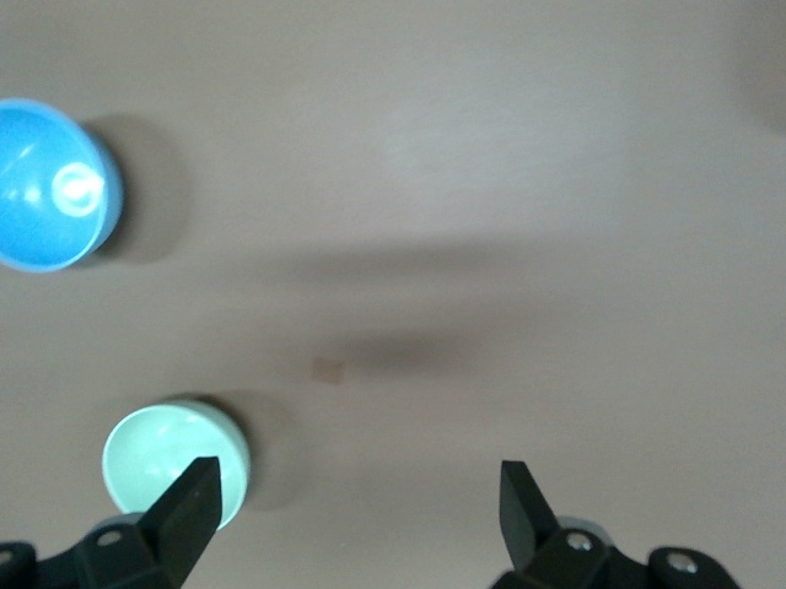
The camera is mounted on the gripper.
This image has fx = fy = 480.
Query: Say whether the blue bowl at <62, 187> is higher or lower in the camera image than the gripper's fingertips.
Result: higher
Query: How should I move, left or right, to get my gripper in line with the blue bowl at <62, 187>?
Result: left
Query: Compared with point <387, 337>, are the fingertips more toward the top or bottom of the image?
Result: bottom
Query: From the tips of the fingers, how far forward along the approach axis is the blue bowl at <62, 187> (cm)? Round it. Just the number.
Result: 28
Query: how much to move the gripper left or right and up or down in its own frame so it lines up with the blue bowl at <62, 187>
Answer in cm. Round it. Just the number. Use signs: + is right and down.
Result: [-29, -13]
